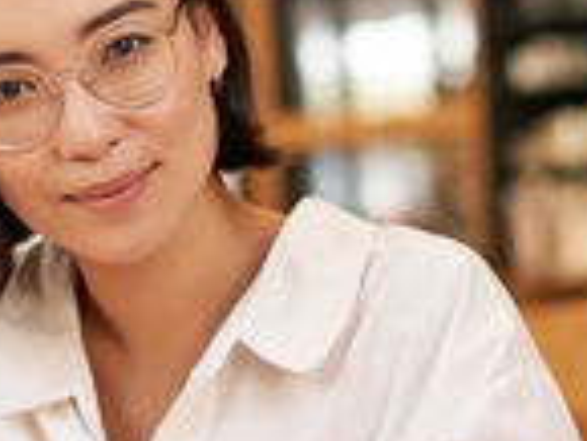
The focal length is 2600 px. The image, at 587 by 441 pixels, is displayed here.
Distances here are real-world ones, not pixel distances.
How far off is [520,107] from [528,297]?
1.87 ft

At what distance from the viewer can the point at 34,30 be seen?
4.50 ft

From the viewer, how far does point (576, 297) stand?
598cm

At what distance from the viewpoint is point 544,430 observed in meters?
1.39

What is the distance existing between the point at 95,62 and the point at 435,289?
22 cm

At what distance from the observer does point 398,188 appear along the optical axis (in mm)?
6731

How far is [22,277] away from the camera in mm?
1544

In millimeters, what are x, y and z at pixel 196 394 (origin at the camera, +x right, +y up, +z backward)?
(-54, -96, -1437)

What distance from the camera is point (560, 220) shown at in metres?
6.18

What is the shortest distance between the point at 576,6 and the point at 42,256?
4.74 metres

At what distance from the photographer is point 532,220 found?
6.19 metres

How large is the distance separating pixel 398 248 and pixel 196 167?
0.41 feet

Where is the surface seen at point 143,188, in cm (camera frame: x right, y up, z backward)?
(-8, 2, -139)

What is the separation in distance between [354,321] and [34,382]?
0.61ft

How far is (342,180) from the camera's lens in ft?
22.5

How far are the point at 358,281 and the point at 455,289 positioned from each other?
0.18 feet

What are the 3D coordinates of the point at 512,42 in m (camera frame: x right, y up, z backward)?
(0.53, 0.43, -6.32)

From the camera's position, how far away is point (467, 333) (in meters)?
1.40
